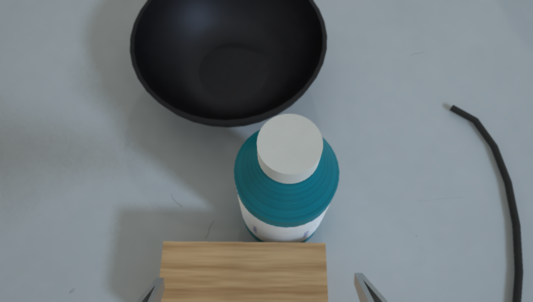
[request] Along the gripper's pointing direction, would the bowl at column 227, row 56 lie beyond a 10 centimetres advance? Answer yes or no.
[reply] yes
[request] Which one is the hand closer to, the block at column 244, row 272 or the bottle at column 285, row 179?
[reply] the bottle
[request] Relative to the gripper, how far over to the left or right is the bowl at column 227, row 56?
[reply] 2.4 centimetres to the left
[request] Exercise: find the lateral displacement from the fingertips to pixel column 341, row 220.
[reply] 5.9 centimetres to the right
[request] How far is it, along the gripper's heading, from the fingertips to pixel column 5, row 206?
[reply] 13.1 centimetres
